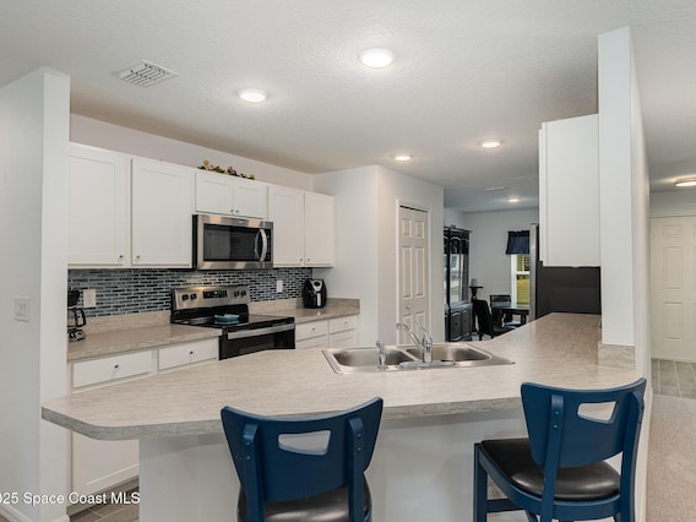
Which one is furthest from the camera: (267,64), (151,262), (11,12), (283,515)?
(151,262)

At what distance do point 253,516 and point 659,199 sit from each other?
700cm

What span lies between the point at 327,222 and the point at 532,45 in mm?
2919

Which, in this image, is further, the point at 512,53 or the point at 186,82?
the point at 186,82

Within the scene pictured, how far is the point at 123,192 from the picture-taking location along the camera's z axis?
2.90 m

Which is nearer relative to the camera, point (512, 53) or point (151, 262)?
point (512, 53)

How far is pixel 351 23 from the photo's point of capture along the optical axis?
185 centimetres

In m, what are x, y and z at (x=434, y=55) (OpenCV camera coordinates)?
(0.41, -0.97, 2.11)

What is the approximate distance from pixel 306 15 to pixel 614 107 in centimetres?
130

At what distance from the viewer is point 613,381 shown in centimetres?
162

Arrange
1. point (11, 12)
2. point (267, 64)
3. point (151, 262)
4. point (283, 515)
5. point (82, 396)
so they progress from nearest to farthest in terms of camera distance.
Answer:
point (283, 515) → point (82, 396) → point (11, 12) → point (267, 64) → point (151, 262)

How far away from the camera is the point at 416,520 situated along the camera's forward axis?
1.78 meters

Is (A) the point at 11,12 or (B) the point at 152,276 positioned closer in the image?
(A) the point at 11,12

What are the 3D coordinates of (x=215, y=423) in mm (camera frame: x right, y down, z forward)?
(-380, 466, 1307)

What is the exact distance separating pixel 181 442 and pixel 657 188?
6473 millimetres

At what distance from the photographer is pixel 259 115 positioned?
303 centimetres

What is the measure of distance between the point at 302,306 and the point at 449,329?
3.03m

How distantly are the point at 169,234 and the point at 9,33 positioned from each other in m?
1.46

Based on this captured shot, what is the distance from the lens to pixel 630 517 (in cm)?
129

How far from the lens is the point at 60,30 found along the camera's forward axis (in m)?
1.96

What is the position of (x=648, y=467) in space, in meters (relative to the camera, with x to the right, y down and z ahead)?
(2.03, 1.39, 2.96)

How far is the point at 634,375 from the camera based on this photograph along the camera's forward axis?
1710 mm

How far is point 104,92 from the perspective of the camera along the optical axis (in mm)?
2648
